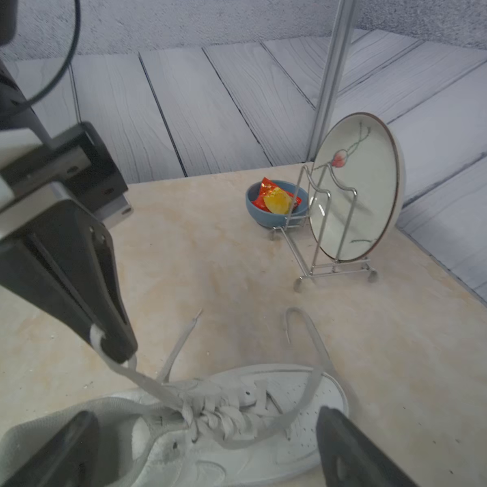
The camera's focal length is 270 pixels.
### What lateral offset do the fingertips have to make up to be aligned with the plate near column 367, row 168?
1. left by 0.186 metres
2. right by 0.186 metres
2

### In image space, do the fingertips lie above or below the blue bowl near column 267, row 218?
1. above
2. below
2

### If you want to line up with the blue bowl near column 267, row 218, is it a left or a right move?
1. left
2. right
2

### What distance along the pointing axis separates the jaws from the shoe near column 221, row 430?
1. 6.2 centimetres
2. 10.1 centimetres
1

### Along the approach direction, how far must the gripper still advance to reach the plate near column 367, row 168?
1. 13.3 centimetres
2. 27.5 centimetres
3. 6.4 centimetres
2

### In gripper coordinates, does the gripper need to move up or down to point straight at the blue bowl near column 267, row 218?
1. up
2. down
2

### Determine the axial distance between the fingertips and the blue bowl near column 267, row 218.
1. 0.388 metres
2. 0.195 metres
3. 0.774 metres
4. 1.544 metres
1

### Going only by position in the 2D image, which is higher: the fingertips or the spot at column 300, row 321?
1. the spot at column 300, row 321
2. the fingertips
1

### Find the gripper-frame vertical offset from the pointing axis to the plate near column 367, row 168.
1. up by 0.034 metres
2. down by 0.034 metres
1

